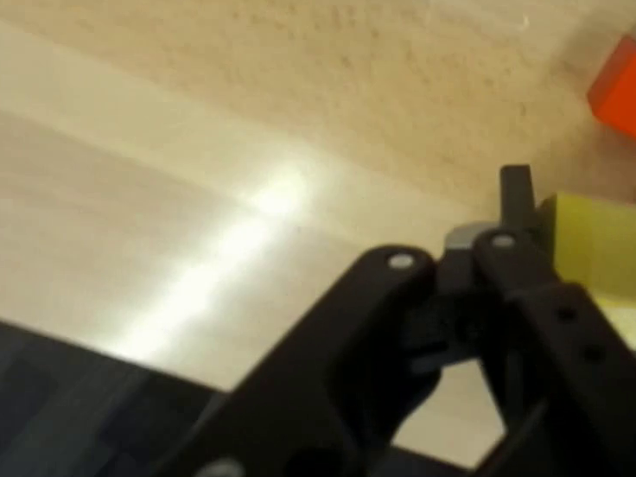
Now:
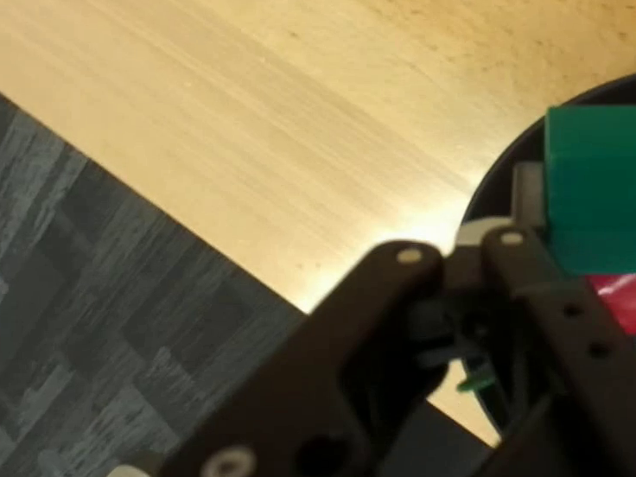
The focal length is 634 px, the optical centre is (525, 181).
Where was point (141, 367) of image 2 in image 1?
out of view
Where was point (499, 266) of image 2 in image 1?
on the gripper
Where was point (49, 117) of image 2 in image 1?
[4, 312]
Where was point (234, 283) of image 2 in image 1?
[30, 360]
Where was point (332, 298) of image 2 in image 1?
on the gripper
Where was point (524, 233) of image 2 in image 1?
on the gripper
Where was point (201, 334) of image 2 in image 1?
out of view
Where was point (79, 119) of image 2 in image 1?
[49, 310]
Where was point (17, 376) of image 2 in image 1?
out of view
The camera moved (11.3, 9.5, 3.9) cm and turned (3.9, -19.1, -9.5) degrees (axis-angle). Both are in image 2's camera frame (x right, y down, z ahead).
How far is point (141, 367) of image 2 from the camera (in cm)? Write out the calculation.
Same point in image 1: out of view, so can't triangulate
Depth by eye ≈ 196.7 cm
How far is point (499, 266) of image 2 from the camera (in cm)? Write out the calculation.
Same point in image 1: it moves with the camera, so can't triangulate
Depth by eye ≈ 11.4 cm
